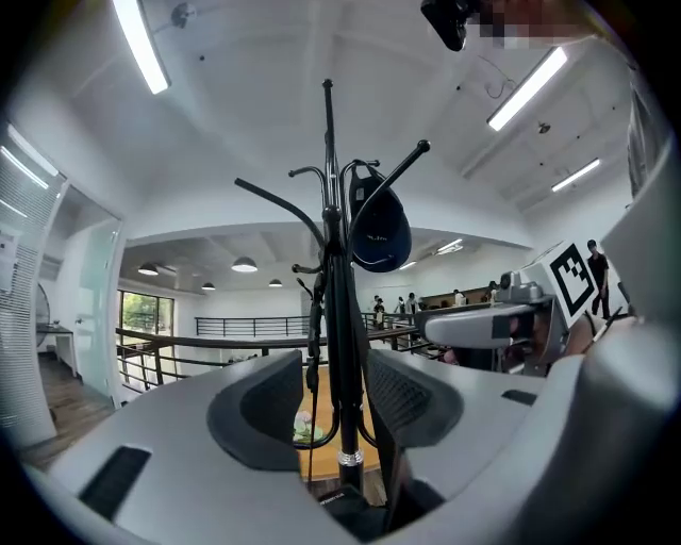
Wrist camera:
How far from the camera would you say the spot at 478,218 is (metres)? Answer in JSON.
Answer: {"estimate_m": 2.19}
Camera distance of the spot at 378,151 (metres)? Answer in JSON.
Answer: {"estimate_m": 1.99}
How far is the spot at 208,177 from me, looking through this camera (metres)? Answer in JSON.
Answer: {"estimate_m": 1.53}
